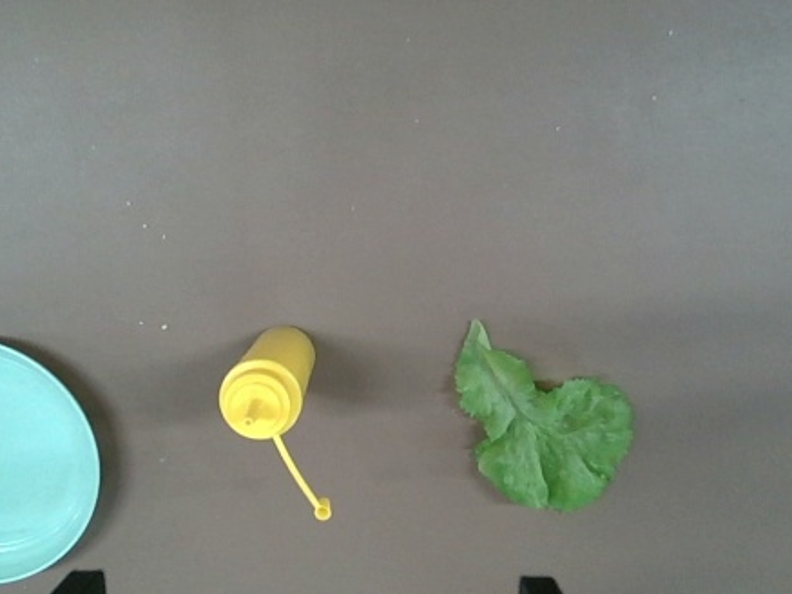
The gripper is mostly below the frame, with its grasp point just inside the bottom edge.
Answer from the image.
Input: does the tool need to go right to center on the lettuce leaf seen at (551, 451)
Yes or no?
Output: yes
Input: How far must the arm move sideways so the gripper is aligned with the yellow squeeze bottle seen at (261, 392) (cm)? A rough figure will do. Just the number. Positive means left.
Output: +4
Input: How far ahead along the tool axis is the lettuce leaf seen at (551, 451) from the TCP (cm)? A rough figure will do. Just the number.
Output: 38
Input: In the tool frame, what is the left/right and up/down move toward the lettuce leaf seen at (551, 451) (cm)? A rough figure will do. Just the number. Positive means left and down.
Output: (-16, +7)
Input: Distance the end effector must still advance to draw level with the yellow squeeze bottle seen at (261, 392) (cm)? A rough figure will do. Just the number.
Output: 23
